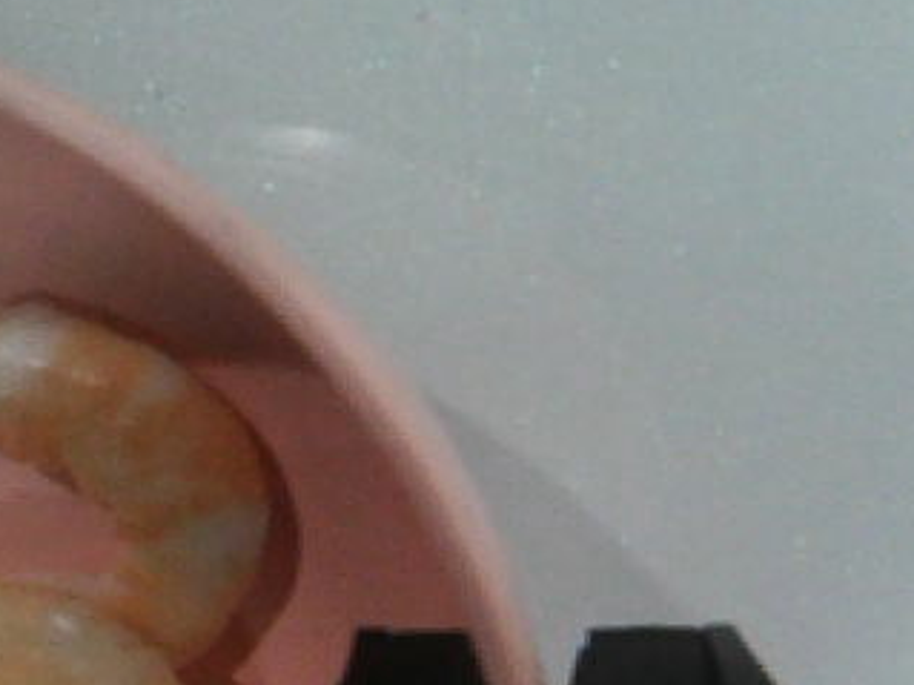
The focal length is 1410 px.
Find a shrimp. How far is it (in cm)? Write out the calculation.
Position in the image: (81, 402)
Opposite edges: (9, 308), (239, 597)
Apparent size = sqrt((239 - 9)^2 + (597 - 308)^2) = 369 px
True size: about 3.7 cm
Depth = focal length * true size / apparent size = 1410 * 3.7 / 369 = 14.1 cm
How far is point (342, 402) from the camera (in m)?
0.142
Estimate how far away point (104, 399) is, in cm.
14.2
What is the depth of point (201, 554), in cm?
14.6
